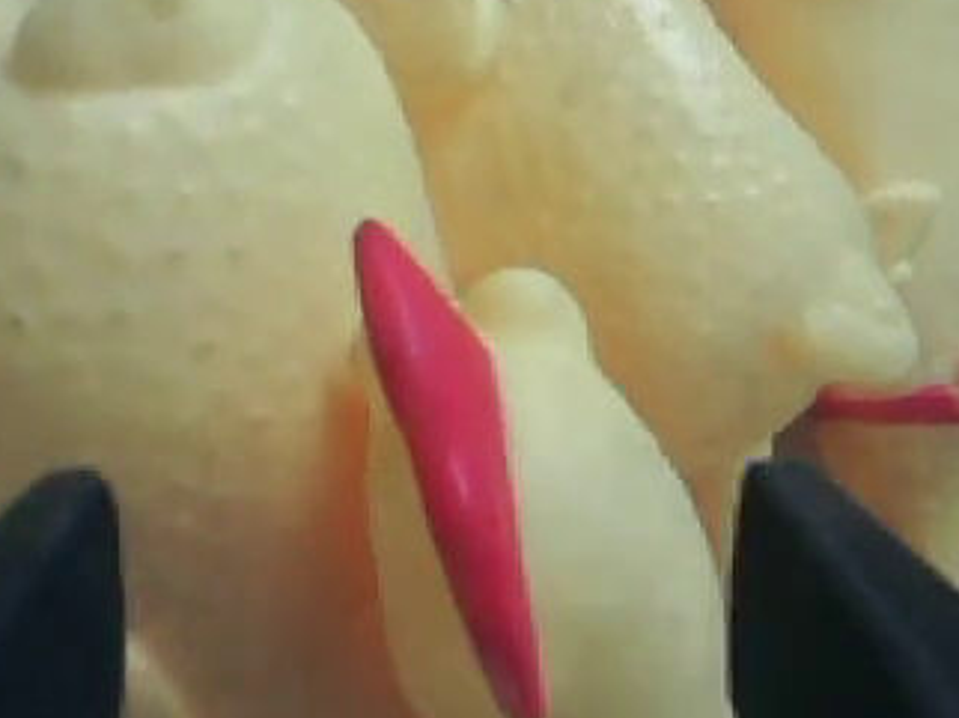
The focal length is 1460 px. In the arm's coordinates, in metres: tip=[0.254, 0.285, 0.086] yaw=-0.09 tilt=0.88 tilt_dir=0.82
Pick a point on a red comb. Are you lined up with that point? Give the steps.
Red comb: pixel (430, 359)
Spot straight below the gripper: (173, 578)
Gap right in the image ≈ 0.005 m
Gap up in the image ≈ 0.019 m
Image right, in the arm's axes = (cos(yaw), sin(yaw)) = (cos(-0.09), sin(-0.09)) = (0.996, -0.090)
Image up, in the arm's axes = (-sin(yaw), cos(yaw)) = (0.090, 0.996)
Move = gap right · image right + gap up · image up = 0.005 · (0.996, -0.090) + 0.019 · (0.090, 0.996) = (0.007, 0.018) m
New position = tip + move = (0.254, 0.285) + (0.007, 0.018) = (0.261, 0.303) m
Distance to move = √(0.007² + 0.018²) = 0.019 m
Lined up (within 0.02 m)? 0.019 < 0.02, so yes
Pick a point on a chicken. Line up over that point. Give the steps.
Chicken: pixel (603, 150)
Spot straight below the gripper: (173, 578)
Gap right in the image ≈ 0.070 m
Gap up in the image ≈ 0.064 m
Image right, in the arm's axes = (cos(yaw), sin(yaw)) = (cos(-0.09), sin(-0.09)) = (0.996, -0.090)
Image up, in the arm's axes = (-sin(yaw), cos(yaw)) = (0.090, 0.996)
Move = gap right · image right + gap up · image up = 0.070 · (0.996, -0.090) + 0.064 · (0.090, 0.996) = (0.075, 0.057) m
New position = tip + move = (0.254, 0.285) + (0.075, 0.057) = (0.329, 0.342) m
Distance to move = √(0.075² + 0.057²) = 0.094 m
Already lined up (within 0.02 m)? 0.094 ≥ 0.02, so no
